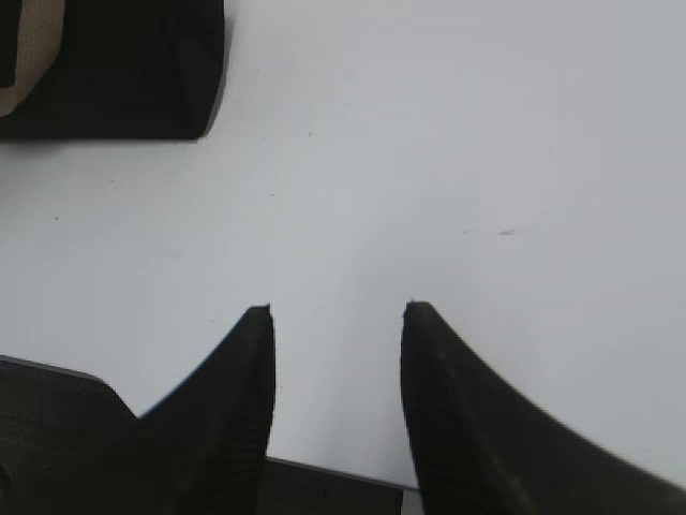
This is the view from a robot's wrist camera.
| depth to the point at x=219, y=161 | 40 cm. |
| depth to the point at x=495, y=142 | 39 cm. |
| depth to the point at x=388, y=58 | 44 cm. |
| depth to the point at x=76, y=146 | 40 cm. |
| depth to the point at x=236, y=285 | 35 cm. |
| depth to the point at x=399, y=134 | 40 cm. |
